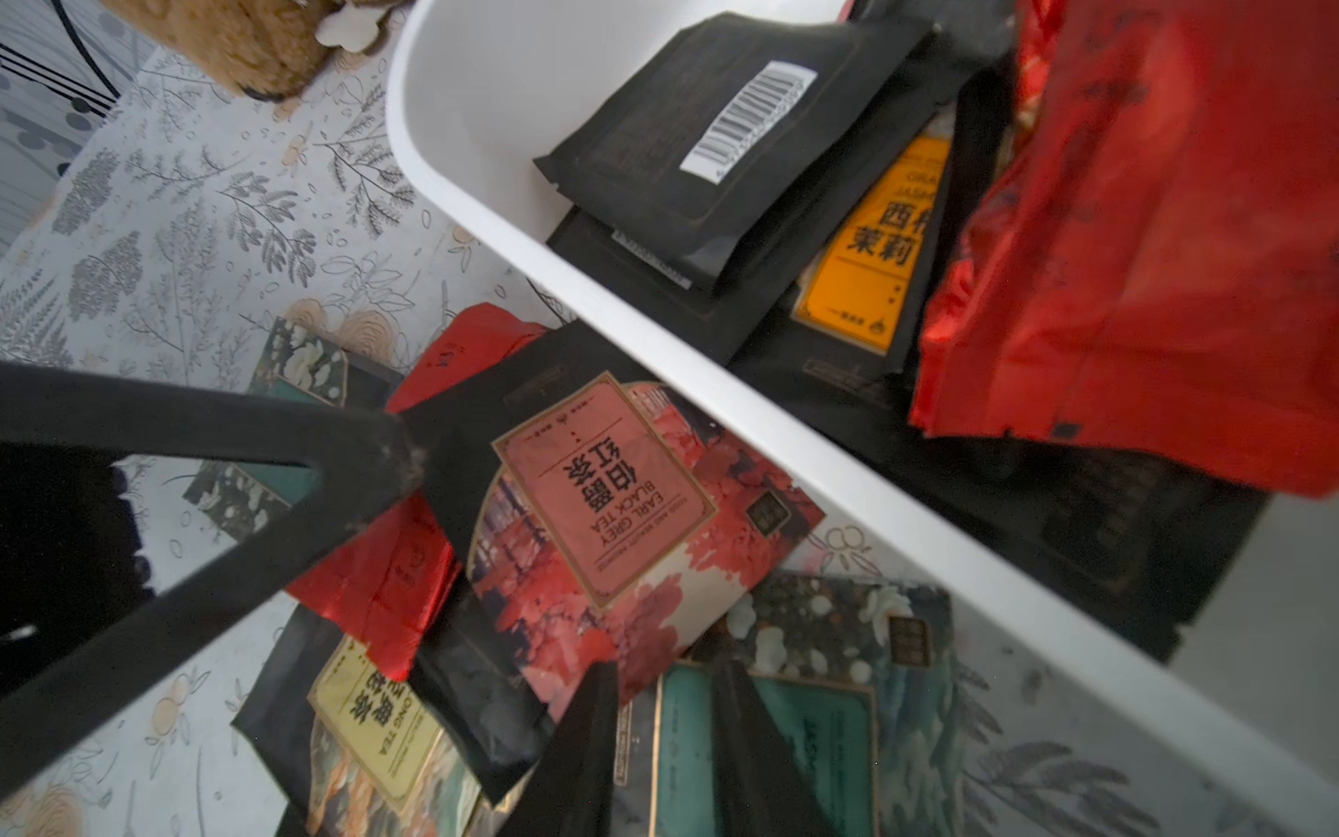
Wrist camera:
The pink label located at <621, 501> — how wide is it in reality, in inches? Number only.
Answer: 1.4
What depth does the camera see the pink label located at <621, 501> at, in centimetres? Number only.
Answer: 11.7
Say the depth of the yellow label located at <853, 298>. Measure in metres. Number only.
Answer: 0.104
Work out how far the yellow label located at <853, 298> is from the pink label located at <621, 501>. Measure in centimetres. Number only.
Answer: 7.0
